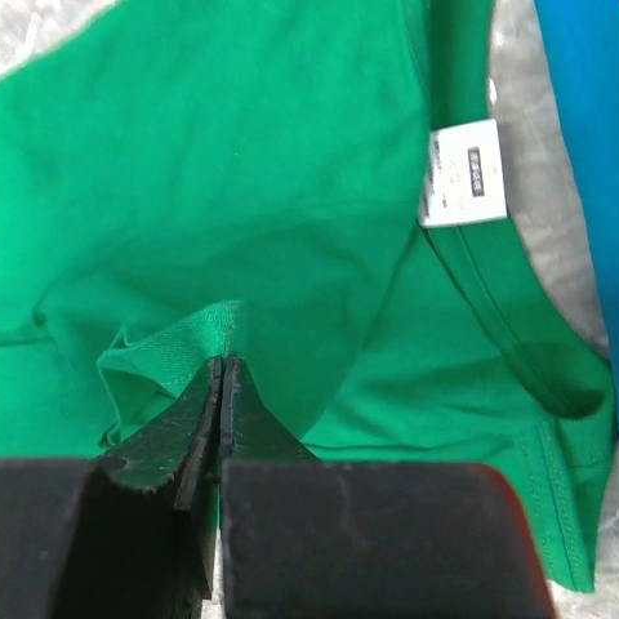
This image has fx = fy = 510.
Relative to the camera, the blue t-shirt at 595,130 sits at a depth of 14.0 centimeters.
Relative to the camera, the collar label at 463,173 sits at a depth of 16.2 centimeters.
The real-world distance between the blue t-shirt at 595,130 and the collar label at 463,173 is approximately 3.6 centimeters.
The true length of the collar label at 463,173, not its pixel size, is 3.1 centimeters.
